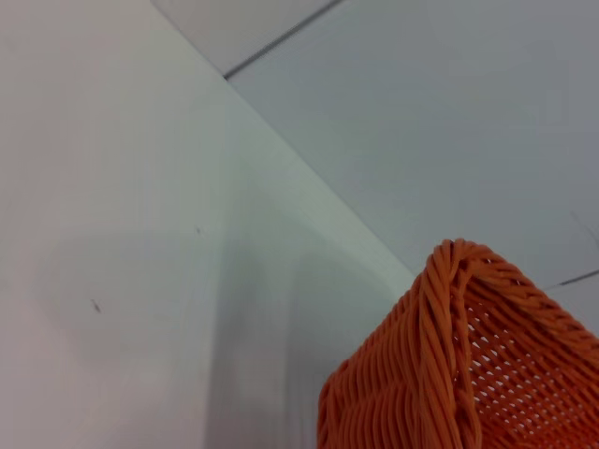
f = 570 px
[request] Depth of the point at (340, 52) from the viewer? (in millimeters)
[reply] 386 mm
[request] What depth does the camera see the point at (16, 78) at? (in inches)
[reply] 9.3 in
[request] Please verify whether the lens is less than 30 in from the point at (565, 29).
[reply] Yes
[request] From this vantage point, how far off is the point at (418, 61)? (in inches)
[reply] 15.4 in
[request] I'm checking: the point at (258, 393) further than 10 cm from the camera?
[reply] Yes
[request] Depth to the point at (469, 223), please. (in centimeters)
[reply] 50.1 cm
